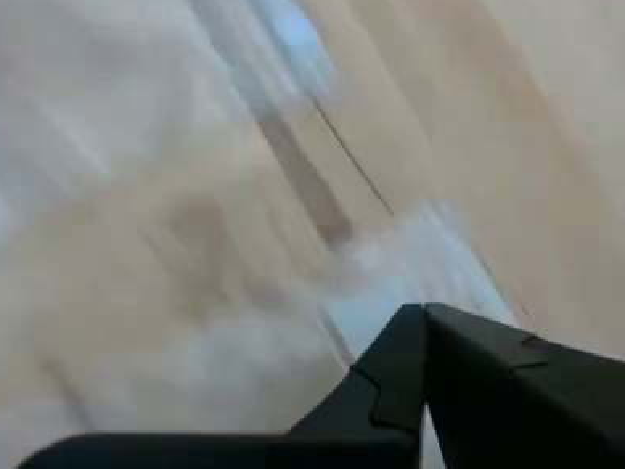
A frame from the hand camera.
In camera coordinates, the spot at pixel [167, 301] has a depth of 131 mm.
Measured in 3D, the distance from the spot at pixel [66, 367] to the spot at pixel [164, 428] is 26 mm.
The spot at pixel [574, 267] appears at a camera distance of 147 mm.
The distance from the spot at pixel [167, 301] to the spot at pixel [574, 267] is 114 mm.
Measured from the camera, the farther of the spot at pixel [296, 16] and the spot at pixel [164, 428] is the spot at pixel [296, 16].
